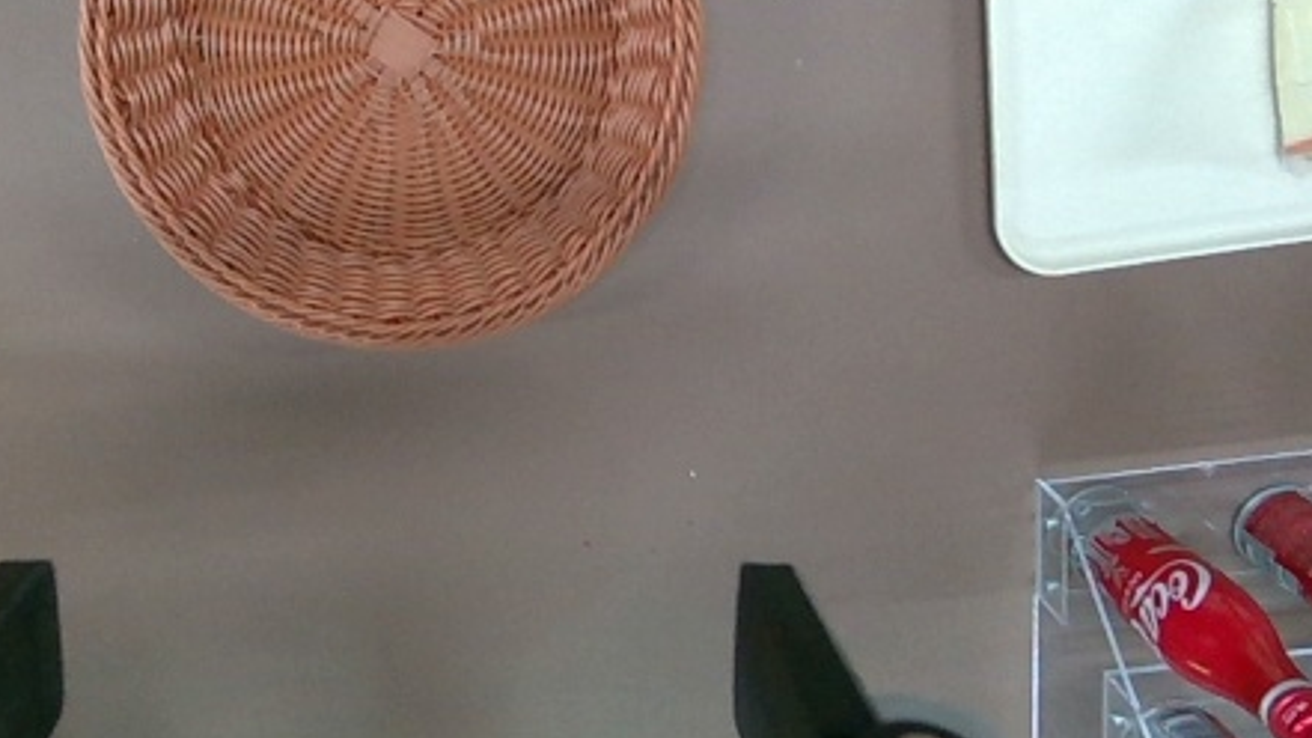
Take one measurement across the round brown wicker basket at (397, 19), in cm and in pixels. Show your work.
True span: about 29.0 cm
Edge pixels: (81, 34), (700, 34)
Apparent span = 700 - 81 = 619 px
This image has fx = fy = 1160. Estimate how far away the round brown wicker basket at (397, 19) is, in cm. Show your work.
Distance = focal length * true span / apparent span = 1160 * 29.0 / 619 = 54.3 cm
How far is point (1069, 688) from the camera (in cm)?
68.4
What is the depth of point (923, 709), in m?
0.689
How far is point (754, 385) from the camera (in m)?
0.643
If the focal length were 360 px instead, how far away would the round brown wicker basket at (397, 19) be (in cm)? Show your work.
Distance = focal length * true span / apparent span = 360 * 29.0 / 619 = 16.9 cm
